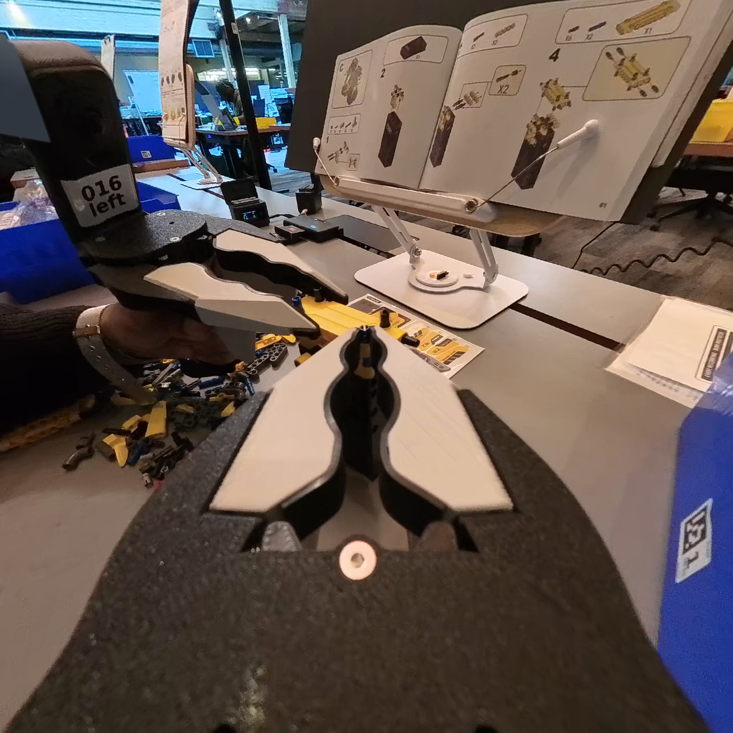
Query: Please give distance of the spot at pixel column 112, row 406 from the spot at pixel column 653, row 376. In centimeters, please. Just the number.
Result: 52.8
Query: i need the depth for the spot at pixel column 312, row 325
In centimeters, please. Just the number.
Result: 16.2
Query: At what distance from the camera does the spot at pixel column 713, row 224 appear? In centimeters, please. Just the number.
Result: 256.0
Query: Taking depth into account, what's the distance between the spot at pixel column 713, row 224 and the spot at pixel column 651, row 125? In centimeters, please. Just the number.
Result: 372.9
Query: depth from camera for the spot at pixel column 702, row 425
In centimeters, please. Just the number.
Result: 21.3
Query: What's the distance to the spot at pixel column 653, row 376 from the camera position? In centimeters, please. Just the number.
Result: 30.0
Query: Camera-to-spot at pixel column 651, row 125 range? In centimeters, please. Just the number.
Result: 20.1
Query: Please determine how far apart the spot at pixel column 319, row 509 and the spot at pixel column 702, row 425 are. In centimeters, please. Just the number.
Result: 28.2
